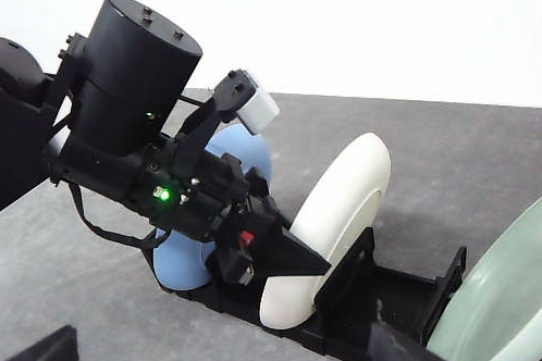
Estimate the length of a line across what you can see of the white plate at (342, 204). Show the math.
Physical size: about 18.5 cm
Edges: (263, 324), (384, 144)
Apparent size = sqrt((384 - 263)^2 + (324 - 144)^2) = 217 px
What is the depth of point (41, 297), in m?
0.681
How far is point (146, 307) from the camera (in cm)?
60.3
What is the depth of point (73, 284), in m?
0.683
